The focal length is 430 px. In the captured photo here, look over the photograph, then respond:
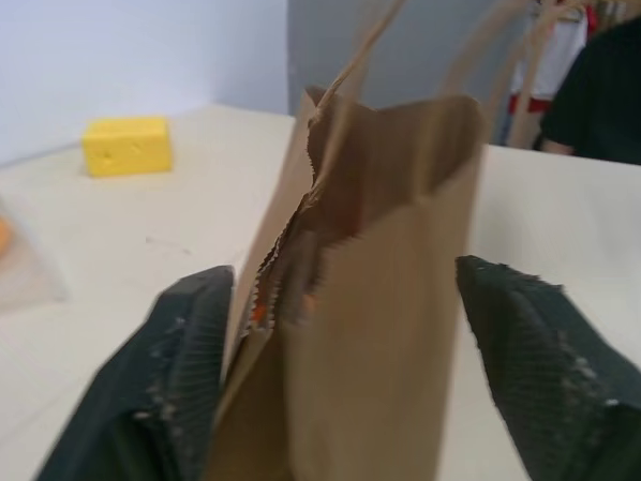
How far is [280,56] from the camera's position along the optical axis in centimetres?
94.9

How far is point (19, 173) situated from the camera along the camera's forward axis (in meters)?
0.515

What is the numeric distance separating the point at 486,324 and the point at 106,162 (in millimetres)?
516

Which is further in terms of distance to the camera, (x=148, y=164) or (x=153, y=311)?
(x=148, y=164)

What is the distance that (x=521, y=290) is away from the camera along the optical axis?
7.7 centimetres

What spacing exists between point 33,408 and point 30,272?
145mm

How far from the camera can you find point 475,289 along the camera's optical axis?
9.1 centimetres

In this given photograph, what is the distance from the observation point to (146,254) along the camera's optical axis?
1.191 ft

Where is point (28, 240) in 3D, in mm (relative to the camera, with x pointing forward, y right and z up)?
(375, -262, 0)

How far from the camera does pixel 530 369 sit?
6.9 centimetres

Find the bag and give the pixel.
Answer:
(371,306)

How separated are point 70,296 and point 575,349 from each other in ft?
1.107

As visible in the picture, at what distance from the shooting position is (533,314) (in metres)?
0.070

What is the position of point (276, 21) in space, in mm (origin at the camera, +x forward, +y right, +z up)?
(903, -94, 466)

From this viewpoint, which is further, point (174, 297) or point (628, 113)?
point (628, 113)

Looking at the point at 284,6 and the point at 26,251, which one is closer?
the point at 26,251

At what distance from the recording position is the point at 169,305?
75 mm

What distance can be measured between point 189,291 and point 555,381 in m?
0.063
